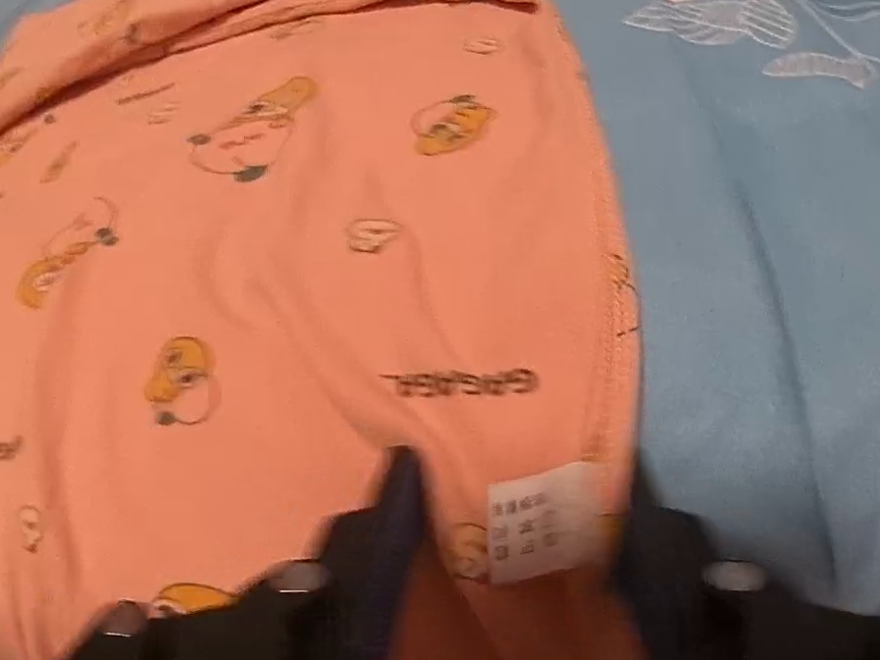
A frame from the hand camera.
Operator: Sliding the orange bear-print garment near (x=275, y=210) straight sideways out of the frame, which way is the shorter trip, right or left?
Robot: Left
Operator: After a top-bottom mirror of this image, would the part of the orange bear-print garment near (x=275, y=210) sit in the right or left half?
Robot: Left
